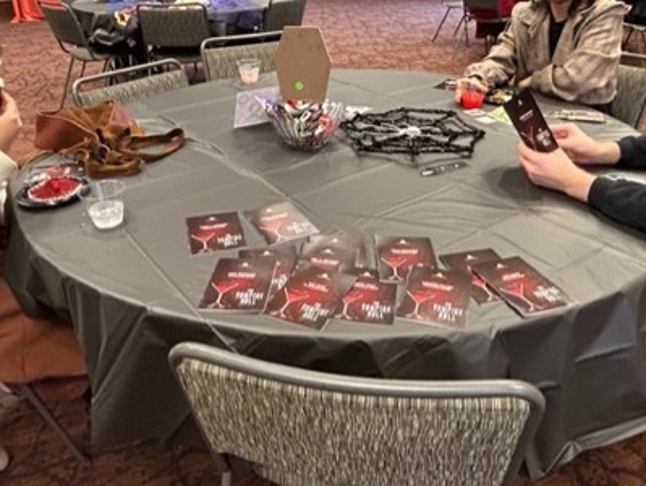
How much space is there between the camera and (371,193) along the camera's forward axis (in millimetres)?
1353

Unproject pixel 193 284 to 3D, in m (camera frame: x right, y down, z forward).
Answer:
(-0.23, 0.07, 1.05)

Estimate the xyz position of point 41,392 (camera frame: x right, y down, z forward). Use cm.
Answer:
(-67, 35, 140)

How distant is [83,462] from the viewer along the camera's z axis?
166cm

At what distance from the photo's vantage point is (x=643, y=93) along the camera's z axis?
202cm

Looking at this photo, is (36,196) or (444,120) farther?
(444,120)

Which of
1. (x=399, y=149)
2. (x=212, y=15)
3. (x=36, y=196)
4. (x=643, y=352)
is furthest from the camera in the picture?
(x=212, y=15)

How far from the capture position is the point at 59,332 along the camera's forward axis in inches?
51.6

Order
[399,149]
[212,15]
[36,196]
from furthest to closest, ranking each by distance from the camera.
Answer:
[212,15]
[399,149]
[36,196]

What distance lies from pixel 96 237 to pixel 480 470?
851 millimetres

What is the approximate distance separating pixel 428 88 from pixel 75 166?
1286 mm

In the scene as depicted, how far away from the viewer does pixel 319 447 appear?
88cm

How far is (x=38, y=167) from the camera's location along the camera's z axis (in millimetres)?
1515

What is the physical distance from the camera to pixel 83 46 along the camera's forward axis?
3.79m

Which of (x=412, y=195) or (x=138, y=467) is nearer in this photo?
(x=412, y=195)

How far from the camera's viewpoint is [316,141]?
1592mm

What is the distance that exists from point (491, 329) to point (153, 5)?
3510 mm

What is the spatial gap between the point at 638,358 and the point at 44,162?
150 cm

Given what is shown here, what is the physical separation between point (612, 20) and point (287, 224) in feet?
5.27

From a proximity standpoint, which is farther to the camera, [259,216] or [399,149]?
[399,149]

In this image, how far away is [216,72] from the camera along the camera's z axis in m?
2.58

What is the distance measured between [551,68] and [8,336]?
191cm

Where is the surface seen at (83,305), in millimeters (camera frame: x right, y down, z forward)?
(-446, 113, 1079)
